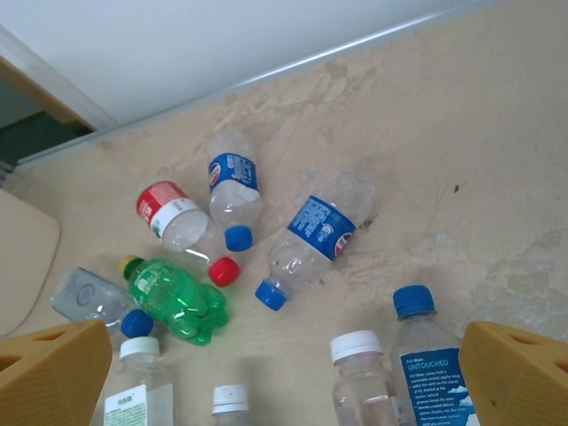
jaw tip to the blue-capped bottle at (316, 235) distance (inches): 9
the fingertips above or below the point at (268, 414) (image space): above
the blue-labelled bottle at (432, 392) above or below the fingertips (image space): below
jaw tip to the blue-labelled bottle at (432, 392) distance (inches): 7
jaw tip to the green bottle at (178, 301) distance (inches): 11
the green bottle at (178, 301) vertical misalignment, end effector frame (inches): 7 down
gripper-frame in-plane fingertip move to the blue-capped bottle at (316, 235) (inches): 1 to the right, 4 down
